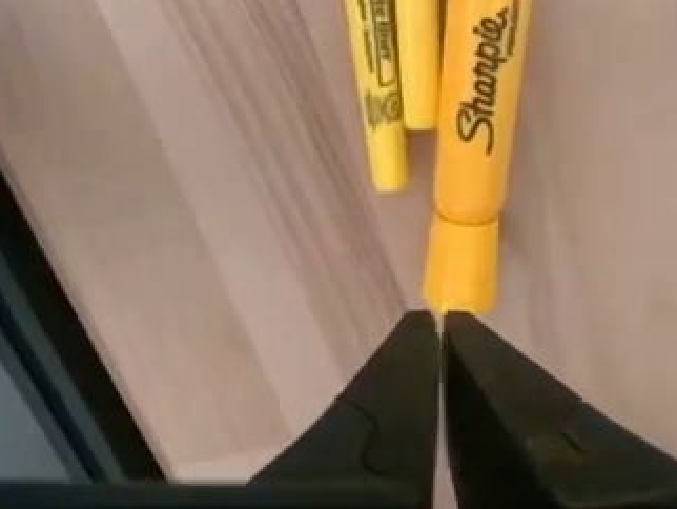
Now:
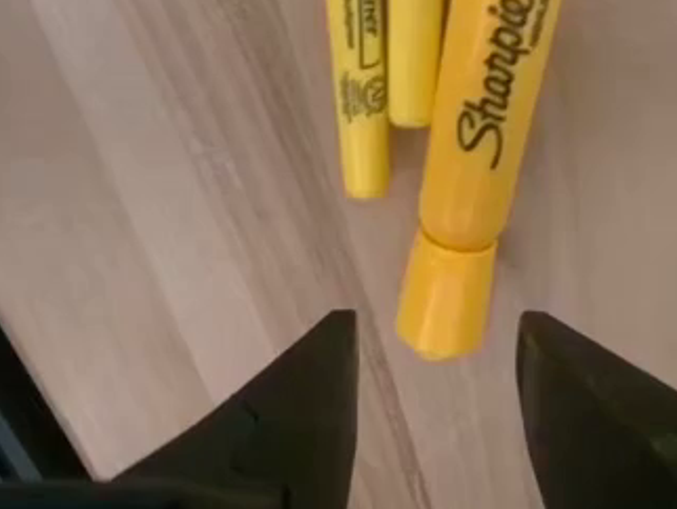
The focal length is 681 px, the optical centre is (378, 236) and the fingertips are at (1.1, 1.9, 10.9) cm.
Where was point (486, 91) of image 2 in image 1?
[477, 92]
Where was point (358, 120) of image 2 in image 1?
[380, 128]
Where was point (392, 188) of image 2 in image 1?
[411, 182]
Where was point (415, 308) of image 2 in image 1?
[436, 277]
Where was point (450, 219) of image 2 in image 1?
[459, 200]
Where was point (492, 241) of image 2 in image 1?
[494, 215]
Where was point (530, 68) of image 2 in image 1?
[509, 72]
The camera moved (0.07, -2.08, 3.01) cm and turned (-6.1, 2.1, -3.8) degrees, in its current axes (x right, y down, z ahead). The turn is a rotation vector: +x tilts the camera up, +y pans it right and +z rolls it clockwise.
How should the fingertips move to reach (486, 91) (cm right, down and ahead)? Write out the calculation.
In image 1: (477, 92)
Lens distortion: small
Without the rotation = (477, 92) rotated by (6.1, -2.1, 3.8) degrees = (466, 21)
Disparity in y = 21 − 91 = -70 px
Pixels from centre = 21 − 236 = -215 px
Depth = (focal length × move down − pixels from centre × move ahead) ÷ disparity = (681 × (-2.08) − (-215) × 3.01) ÷ (-70) = (-1416.48 − (-647.15)) ÷ (-70) = -769.33 ÷ (-70) = 11.0 cm
Right of the camera = (x − centre x) × depth ÷ focal length = (486 − 378) × 11.0 ÷ 681 = 1.7 cm
Down from the camera = (y − centre y) × depth ÷ focal length = (91 − 236) × 11.0 ÷ 681 = -2.3 cm
From the fingertips = (right, down, depth) − fingertips = (1.7, -2.3, 11.0) − (1.1, 1.9, 10.9) = (0.6, -4.2, 0.1) cm
If I closed now, would that point be between the fingertips? no
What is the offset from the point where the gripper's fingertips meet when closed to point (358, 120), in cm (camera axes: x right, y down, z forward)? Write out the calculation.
In image 1: (380, 128)
Lens distortion: small
Without the rotation = (380, 128) rotated by (6.1, -2.1, 3.8) degrees = (365, 52)
Disparity in y = 52 − 120 = -68 px
Pixels from centre = 52 − 236 = -184 px
Depth = (focal length × move down − pixels from centre × move ahead) ÷ disparity = (681 × (-2.08) − (-184) × 3.01) ÷ (-68) = (-1416.48 − (-553.84)) ÷ (-68) = -862.64 ÷ (-68) = 12.7 cm
Right of the camera = (x − centre x) × depth ÷ focal length = (358 − 378) × 12.7 ÷ 681 = -0.4 cm
Down from the camera = (y − centre y) × depth ÷ focal length = (120 − 236) × 12.7 ÷ 681 = -2.2 cm
From the fingertips = (right, down, depth) − fingertips = (-0.4, -2.2, 12.7) − (1.1, 1.9, 10.9) = (-1.5, -4.1, 1.8) cm
If I closed now, would that point be between the fingertips? no
